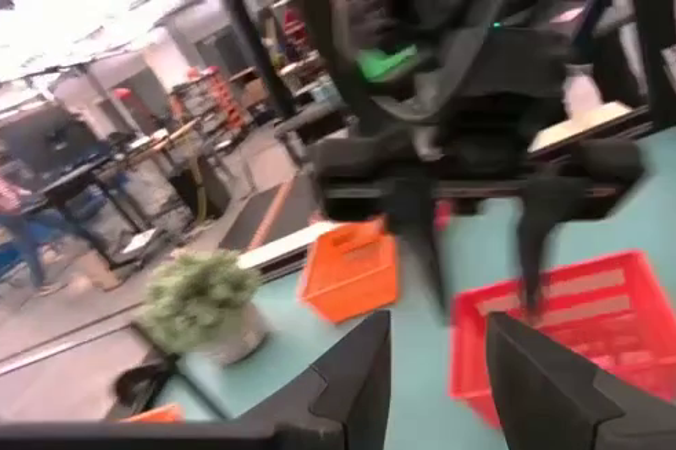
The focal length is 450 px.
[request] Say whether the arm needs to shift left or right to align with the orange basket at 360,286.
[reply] Left, I think.
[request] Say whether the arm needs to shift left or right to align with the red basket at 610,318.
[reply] Right, I think.
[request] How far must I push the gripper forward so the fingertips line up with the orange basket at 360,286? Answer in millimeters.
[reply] About 373 millimeters.
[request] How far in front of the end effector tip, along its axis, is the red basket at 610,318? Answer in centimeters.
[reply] Around 23.0 centimeters to go.
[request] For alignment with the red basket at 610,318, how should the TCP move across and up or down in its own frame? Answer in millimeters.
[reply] You'd move 164 millimeters right and 121 millimeters down.
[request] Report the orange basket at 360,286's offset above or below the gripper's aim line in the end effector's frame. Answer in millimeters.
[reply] It's 158 millimeters down in the gripper's frame.
